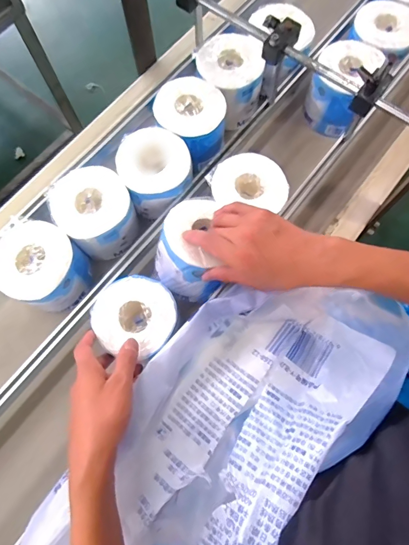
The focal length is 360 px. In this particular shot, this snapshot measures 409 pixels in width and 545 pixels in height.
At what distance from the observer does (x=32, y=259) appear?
510 millimetres

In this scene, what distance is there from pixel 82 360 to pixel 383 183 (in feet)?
1.935

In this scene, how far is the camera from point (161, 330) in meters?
0.484

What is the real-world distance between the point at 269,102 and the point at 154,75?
0.886 feet

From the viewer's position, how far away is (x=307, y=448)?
1.176ft

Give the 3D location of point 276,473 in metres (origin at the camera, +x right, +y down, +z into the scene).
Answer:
(0.070, 0.195, 0.353)

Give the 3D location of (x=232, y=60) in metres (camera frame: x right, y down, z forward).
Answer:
(0.046, -0.357, 0.613)

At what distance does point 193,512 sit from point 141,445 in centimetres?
9.9

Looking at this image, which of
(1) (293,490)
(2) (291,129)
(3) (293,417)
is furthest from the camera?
(2) (291,129)

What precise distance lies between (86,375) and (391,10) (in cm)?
78.2

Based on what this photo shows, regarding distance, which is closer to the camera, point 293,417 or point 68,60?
point 293,417

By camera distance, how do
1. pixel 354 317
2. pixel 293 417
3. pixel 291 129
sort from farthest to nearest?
pixel 291 129 > pixel 354 317 > pixel 293 417

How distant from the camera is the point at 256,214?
43.1 centimetres

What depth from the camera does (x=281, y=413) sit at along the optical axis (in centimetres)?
41.0

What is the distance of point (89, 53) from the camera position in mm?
2208

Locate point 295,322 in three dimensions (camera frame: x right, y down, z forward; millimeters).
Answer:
(115, 63, 460)

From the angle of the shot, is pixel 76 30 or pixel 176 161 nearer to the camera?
pixel 176 161

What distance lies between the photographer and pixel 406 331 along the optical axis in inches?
17.22

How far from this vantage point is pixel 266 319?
0.467m

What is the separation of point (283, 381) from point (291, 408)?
0.031m

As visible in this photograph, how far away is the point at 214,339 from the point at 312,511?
205mm

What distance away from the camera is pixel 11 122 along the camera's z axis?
204.6 cm

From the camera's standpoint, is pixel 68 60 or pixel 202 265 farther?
pixel 68 60
